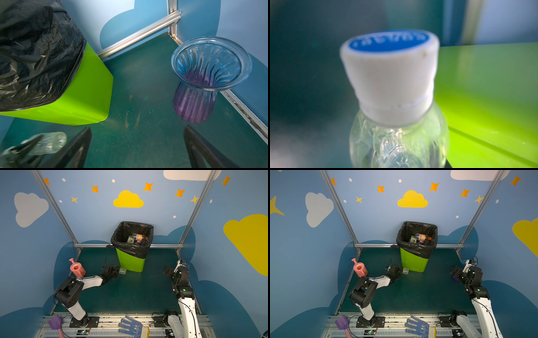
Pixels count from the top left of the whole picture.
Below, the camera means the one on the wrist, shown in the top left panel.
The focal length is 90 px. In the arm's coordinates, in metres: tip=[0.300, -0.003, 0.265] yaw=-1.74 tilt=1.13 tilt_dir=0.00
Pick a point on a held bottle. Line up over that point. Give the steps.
Held bottle: pixel (48, 143)
Going straight down, the gripper lands at: (162, 144)
Error right in the picture ≈ -0.400 m
Error up in the picture ≈ 0.010 m
Picture right, in the arm's axes = (cos(yaw), sin(yaw)) = (cos(-1.74), sin(-1.74)) = (-0.168, -0.986)
Picture up, in the arm's axes = (-sin(yaw), cos(yaw)) = (0.986, -0.168)
Move = error right · picture right + error up · picture up = -0.400 · (-0.168, -0.986) + 0.010 · (0.986, -0.168) = (0.077, 0.393) m
Target = tip + move = (0.300, -0.003) + (0.077, 0.393) = (0.377, 0.390) m
Distance to move = √(0.077² + 0.393²) = 0.400 m
Lined up before moving (within 0.02 m)? 0.400 ≥ 0.02, so no
